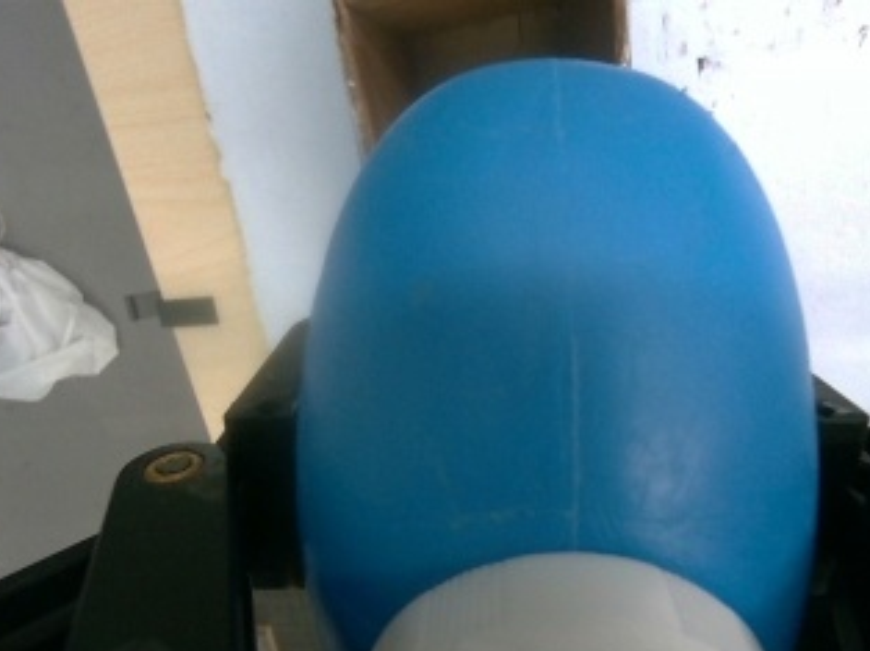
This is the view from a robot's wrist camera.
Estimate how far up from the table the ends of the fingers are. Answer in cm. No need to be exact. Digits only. 29
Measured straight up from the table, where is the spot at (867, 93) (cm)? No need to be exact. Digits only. 0
